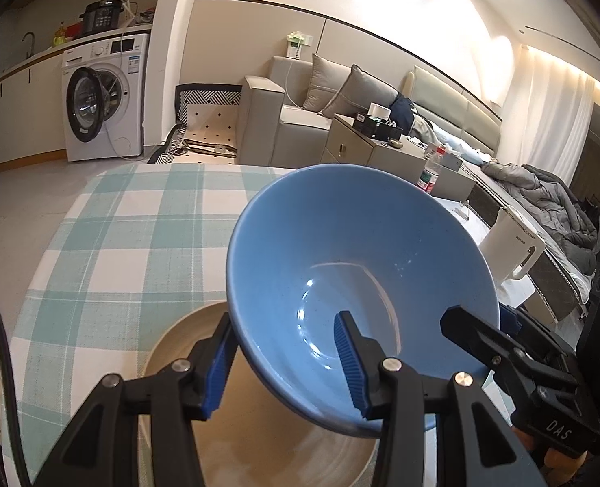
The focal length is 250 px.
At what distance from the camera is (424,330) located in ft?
0.529

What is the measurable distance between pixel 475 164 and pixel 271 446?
275.9 centimetres

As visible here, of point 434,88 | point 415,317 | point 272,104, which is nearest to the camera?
point 415,317

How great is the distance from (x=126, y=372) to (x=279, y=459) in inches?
6.29

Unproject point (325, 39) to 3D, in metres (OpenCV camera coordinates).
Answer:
(0.229, -1.688, 1.534)

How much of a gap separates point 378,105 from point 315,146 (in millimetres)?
487

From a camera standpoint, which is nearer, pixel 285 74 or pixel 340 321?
pixel 340 321

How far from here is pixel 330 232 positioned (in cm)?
18.3

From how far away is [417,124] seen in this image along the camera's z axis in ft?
4.854

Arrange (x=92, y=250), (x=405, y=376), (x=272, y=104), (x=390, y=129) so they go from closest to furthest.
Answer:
(x=405, y=376) → (x=92, y=250) → (x=390, y=129) → (x=272, y=104)

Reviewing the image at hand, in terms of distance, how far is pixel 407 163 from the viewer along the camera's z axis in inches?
35.67

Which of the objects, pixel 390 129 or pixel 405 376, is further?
pixel 390 129

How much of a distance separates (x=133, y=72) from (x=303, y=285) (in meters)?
1.623

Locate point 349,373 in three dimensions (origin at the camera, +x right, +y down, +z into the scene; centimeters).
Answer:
(2.0, 5.1, 8.7)

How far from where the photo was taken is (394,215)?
0.185 meters

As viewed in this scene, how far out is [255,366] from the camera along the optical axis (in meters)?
0.081

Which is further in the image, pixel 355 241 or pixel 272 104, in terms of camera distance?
pixel 272 104

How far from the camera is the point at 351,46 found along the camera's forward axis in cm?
161.1

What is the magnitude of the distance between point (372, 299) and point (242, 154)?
4.502ft

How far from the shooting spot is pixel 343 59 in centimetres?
168.7

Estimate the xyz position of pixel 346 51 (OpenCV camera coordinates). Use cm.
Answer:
(42.2, -164.5, 164.2)

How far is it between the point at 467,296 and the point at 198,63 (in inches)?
84.91

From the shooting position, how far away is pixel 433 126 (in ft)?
5.670
